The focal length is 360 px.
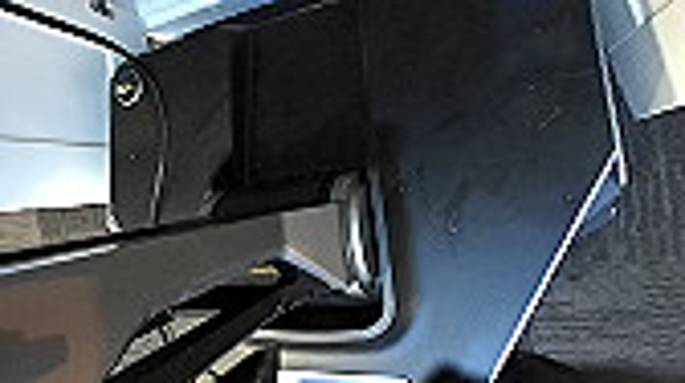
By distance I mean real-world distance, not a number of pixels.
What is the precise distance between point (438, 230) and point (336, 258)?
13.3 centimetres

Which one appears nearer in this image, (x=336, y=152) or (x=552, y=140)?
(x=552, y=140)

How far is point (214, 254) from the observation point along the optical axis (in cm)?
18.3

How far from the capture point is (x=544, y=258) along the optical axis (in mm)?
342

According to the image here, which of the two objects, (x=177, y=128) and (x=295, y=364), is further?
(x=177, y=128)

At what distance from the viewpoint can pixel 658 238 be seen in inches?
21.71

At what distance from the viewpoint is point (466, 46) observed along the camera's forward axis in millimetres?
380

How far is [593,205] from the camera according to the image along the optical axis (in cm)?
33.7

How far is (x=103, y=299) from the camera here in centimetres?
12.7

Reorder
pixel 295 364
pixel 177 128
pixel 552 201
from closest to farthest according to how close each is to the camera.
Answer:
1. pixel 552 201
2. pixel 295 364
3. pixel 177 128

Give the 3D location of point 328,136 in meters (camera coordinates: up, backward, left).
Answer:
(0.075, -0.457, 0.006)

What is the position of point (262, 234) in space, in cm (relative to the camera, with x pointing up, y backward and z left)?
(-2.5, -22.7, 4.4)

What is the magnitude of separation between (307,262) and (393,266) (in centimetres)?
14.7

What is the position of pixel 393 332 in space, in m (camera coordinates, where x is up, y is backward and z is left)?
(-0.148, -0.383, -0.065)

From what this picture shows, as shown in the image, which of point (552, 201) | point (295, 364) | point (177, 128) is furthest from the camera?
point (177, 128)

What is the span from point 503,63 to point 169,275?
1.208 ft

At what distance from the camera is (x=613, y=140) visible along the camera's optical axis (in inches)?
12.94

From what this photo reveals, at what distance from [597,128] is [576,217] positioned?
8.7 cm

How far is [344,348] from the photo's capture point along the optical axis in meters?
0.396

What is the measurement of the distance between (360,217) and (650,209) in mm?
516

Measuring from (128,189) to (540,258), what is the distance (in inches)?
21.53

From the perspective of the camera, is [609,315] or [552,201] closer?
[552,201]

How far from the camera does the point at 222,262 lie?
0.188 m
